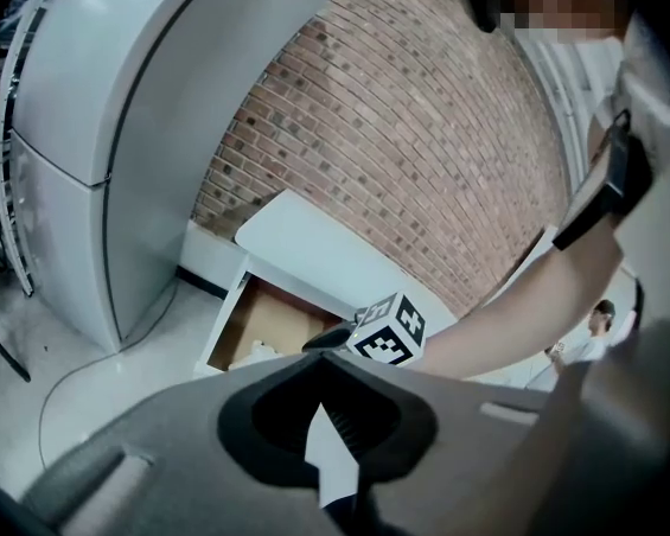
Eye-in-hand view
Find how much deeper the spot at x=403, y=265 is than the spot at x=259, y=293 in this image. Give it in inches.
22.4 inches
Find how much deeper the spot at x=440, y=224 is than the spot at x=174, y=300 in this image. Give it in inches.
8.9 inches
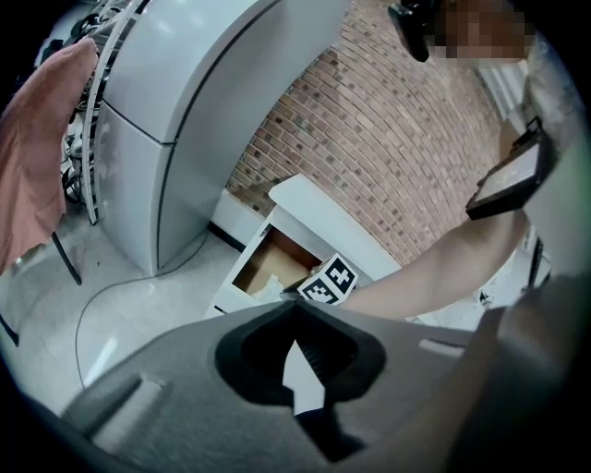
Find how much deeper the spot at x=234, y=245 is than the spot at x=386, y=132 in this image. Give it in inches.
17.0 inches
